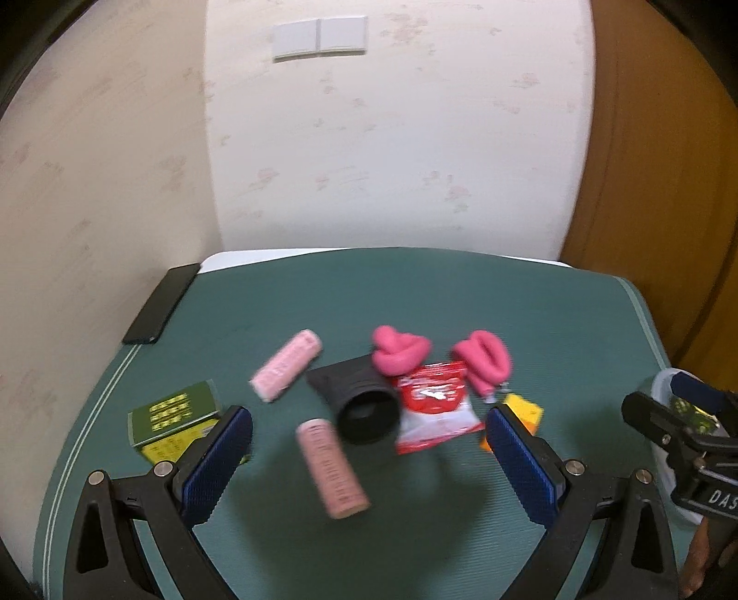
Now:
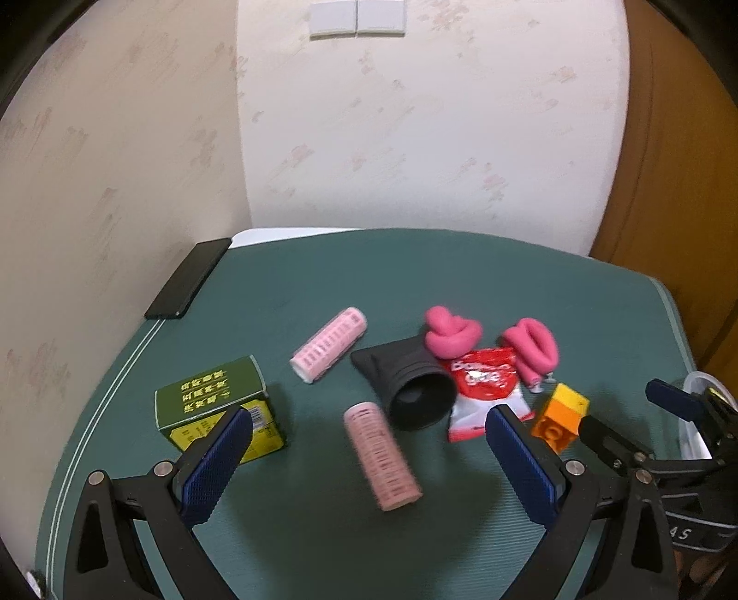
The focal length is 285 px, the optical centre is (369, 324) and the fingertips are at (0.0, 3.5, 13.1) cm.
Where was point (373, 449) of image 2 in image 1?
[321, 462]
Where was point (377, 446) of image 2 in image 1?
[326, 459]
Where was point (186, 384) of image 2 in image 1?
[154, 406]
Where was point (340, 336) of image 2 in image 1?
[295, 358]
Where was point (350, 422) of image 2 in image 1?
[301, 437]
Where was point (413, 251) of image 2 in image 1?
[368, 270]
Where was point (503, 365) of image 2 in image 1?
[452, 378]
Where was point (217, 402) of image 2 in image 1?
[182, 421]
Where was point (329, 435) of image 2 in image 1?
[283, 450]
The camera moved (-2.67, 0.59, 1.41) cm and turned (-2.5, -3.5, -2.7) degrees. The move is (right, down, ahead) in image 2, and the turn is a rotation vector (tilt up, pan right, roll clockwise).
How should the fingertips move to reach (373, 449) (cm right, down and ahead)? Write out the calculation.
In image 1: (321, 462)
Lens distortion: too large to triangulate
Depth ≈ 15.5 cm
Right of the camera ≈ 0.2 cm
Down from the camera ≈ 7.3 cm
Offset = (right, down, depth) - fingertips = (0.2, 7.3, 15.5) - (0.0, 3.5, 13.1) = (0.2, 3.8, 2.4) cm
Would closing now pinch that exact spot? no
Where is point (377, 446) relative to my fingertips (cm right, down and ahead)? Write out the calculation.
In image 1: (326, 459)
Lens distortion: too large to triangulate
Depth ≈ 15.7 cm
Right of the camera ≈ 0.5 cm
Down from the camera ≈ 7.2 cm
Offset = (right, down, depth) - fingertips = (0.5, 7.2, 15.7) - (0.0, 3.5, 13.1) = (0.5, 3.7, 2.6) cm
Would closing now pinch that exact spot? no
